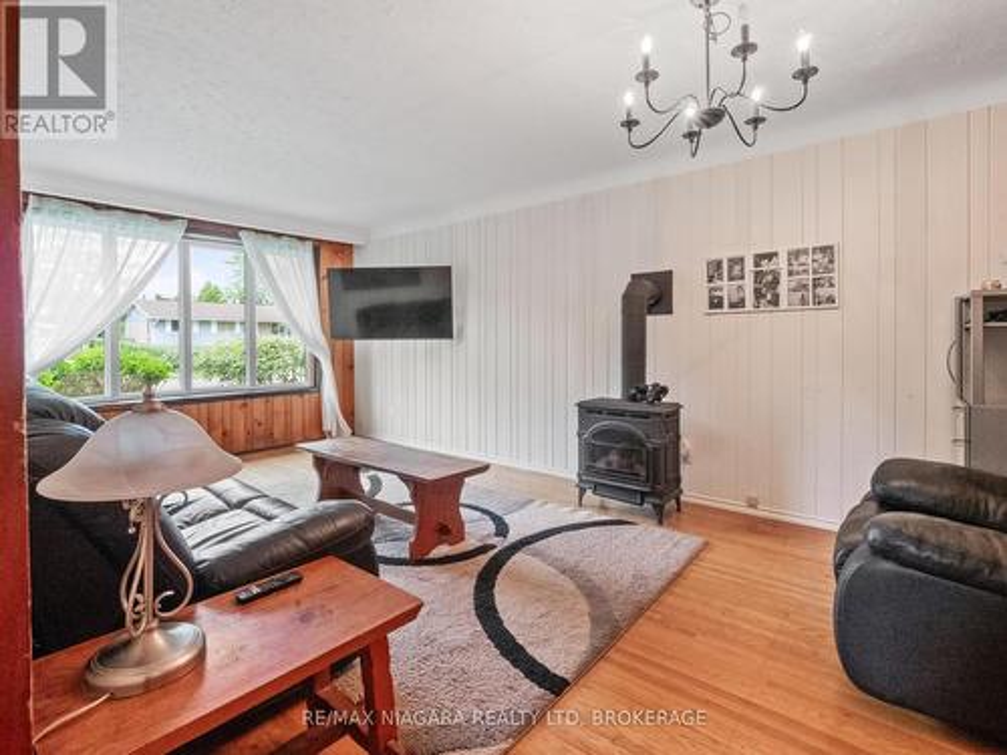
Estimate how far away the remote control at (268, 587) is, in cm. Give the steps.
Edges: (234, 600), (301, 574)
Physical size parallel to the image plane ≈ 18.8 cm
Size in the image = √((301 − 234)² + (600 − 574)²) = 72 px
Focal length ≈ 490 px
Distance from the camera = focal length × physical size / size in the image = 490 × 18.8 / 72 = 127.9 cm
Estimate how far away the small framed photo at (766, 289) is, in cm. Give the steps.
Edges: (766, 269), (766, 309)
Physical size parallel to the image plane ≈ 26.4 cm
Size in the image = 309 − 269 = 40 px
Distance from the camera = focal length × physical size / size in the image = 490 × 26.4 / 40 = 323.4 cm
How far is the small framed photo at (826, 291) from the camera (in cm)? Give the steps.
Edges: (825, 275), (824, 307)
Physical size parallel to the image plane ≈ 19.6 cm
Size in the image = √((825 − 824)² + (307 − 275)²) = 32 px
Distance from the camera = focal length × physical size / size in the image = 490 × 19.6 / 32 = 300.1 cm
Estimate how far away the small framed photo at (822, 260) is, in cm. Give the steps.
Edges: (823, 245), (823, 274)
Physical size parallel to the image plane ≈ 18.0 cm
Size in the image = 274 − 245 = 29 px
Distance from the camera = focal length × physical size / size in the image = 490 × 18.0 / 29 = 304.1 cm
